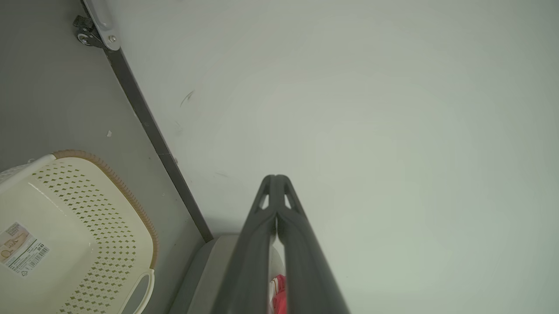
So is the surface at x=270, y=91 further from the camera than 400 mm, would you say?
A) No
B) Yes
B
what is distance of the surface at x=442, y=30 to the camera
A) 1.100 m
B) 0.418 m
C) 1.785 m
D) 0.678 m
B
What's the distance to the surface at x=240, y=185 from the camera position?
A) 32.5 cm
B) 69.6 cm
B
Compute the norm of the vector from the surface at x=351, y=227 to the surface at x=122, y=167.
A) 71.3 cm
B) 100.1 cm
A
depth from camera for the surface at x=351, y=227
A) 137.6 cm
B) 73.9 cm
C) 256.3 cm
B
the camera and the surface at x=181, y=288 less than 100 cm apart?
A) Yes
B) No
A
